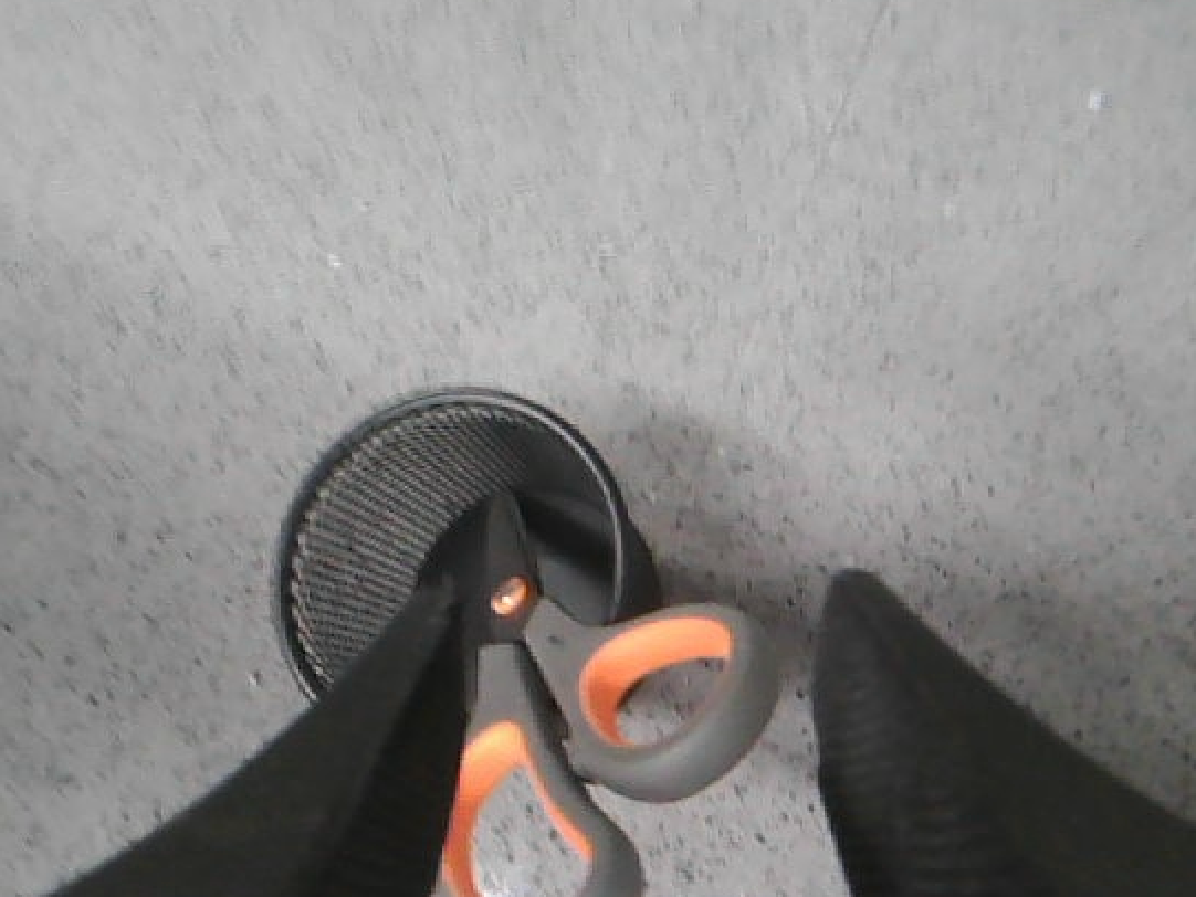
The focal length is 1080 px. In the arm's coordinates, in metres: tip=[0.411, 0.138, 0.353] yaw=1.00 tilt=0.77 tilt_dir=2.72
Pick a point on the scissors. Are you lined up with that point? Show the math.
Scissors: at (553, 677)
Spot straight below the gripper: (715, 720)
Gap right in the picture: about -0.036 m
Gap up in the picture: about 0.013 m
Picture right, in the arm's axes = (cos(yaw), sin(yaw)) = (cos(1.00), sin(1.00)) = (0.540, 0.841)
Picture up, in the arm's axes = (-sin(yaw), cos(yaw)) = (-0.841, 0.540)
Move = gap right * picture right + gap up * picture up = -0.036 * (0.540, 0.841) + 0.013 * (-0.841, 0.540) = (-0.030, -0.023) m
Goal = tip + move = (0.411, 0.138) + (-0.030, -0.023) = (0.381, 0.115) m
Length of the move = sqrt((-0.030)^2 + (-0.023)^2) = 0.038 m
Lined up (within 0.02 m)? 0.038 >= 0.02, so no
